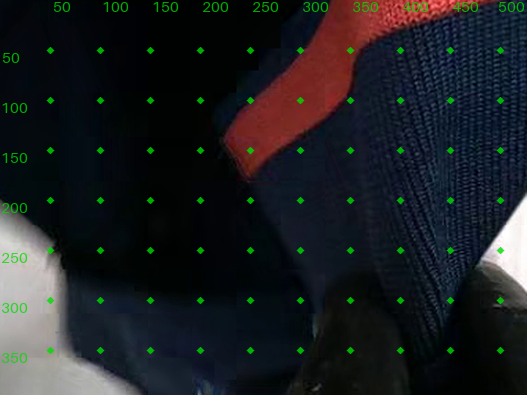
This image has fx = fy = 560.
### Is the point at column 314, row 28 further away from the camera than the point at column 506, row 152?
Yes

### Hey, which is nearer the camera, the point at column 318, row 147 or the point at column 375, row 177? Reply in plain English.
Comparing the point at column 318, row 147 and the point at column 375, row 177, the smaller distance from the camera belongs to the point at column 375, row 177.

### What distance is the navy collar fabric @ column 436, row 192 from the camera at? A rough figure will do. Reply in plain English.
The navy collar fabric @ column 436, row 192 sits 3 inches from the camera.

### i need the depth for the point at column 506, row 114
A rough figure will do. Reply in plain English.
The depth of the point at column 506, row 114 is 3 inches.

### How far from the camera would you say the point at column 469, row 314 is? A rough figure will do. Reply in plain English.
The z-distance from the camera to the point at column 469, row 314 is 3 inches.

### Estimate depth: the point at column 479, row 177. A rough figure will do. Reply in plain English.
The distance from the camera to the point at column 479, row 177 is 3 inches.

